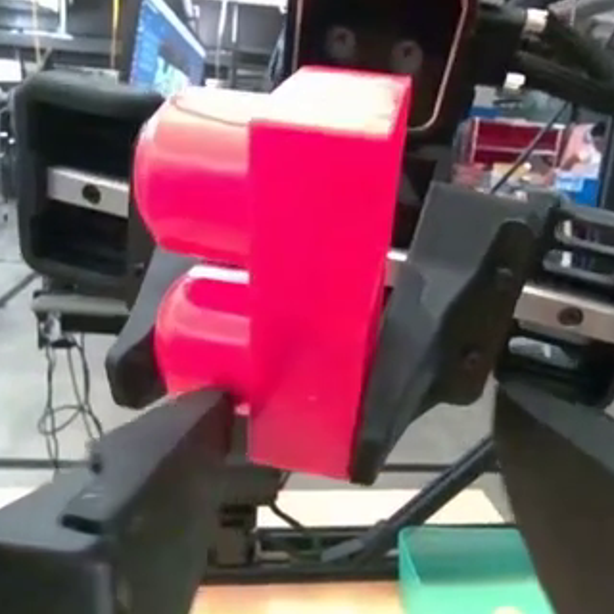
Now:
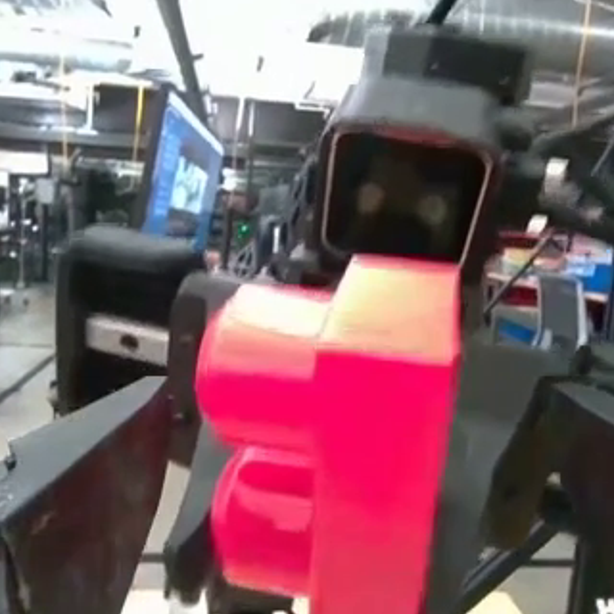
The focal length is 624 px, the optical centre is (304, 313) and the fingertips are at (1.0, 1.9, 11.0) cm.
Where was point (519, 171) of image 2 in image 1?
[496, 16]
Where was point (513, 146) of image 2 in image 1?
out of view
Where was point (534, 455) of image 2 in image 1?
[494, 308]
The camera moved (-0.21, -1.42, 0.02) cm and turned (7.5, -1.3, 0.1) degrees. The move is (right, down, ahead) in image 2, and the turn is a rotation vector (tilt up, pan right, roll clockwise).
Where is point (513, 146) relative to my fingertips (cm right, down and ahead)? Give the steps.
Match in image 1: out of view, so can't triangulate
Estimated depth ≈ 16.6 cm
Right of the camera = (x - centre x) × depth / focal length = (513 - 304) × 16.6 / 624 = 5.6 cm
Down from the camera = (y - centre y) × depth / focal length = (146 - 313) × 16.6 / 624 = -4.4 cm
From the fingertips = (right, down, depth) - fingertips = (5.6, -4.4, 16.6) - (1.0, 1.9, 11.0) = (4.6, -6.3, 5.6) cm
Between the fingers? no
